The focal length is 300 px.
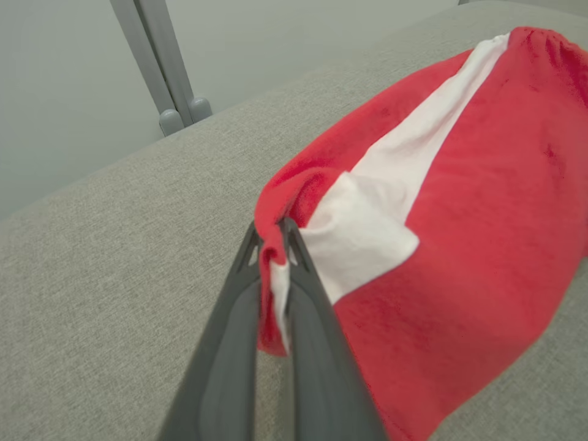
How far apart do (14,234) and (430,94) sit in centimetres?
32.9

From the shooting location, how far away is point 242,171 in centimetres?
23.8

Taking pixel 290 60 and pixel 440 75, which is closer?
pixel 440 75

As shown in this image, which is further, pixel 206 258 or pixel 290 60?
pixel 290 60

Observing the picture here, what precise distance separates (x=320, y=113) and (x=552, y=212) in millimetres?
190

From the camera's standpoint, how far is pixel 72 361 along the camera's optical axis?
5.93 inches

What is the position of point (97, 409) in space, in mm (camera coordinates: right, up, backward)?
(-97, -94, -138)

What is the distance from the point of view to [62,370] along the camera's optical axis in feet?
0.485

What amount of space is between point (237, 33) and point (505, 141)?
0.515 m

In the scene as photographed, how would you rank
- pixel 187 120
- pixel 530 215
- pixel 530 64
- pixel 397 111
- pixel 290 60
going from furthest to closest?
pixel 290 60, pixel 187 120, pixel 530 64, pixel 397 111, pixel 530 215

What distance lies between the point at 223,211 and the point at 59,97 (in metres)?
0.406

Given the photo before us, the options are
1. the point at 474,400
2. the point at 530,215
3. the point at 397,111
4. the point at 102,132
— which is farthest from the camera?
the point at 102,132

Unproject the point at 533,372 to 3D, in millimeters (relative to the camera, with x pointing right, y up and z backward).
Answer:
(114, -72, -150)

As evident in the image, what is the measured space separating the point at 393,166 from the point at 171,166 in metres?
0.183

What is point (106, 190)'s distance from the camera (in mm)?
238

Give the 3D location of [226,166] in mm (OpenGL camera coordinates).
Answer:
(-56, 45, -244)

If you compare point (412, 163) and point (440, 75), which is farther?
point (440, 75)

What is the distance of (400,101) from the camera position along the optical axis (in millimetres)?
193

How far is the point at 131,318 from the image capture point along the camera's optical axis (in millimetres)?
165

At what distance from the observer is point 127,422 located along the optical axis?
0.135m

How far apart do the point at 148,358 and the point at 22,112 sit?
18.16 inches

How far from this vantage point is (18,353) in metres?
0.153

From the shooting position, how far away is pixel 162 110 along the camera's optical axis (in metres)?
0.534
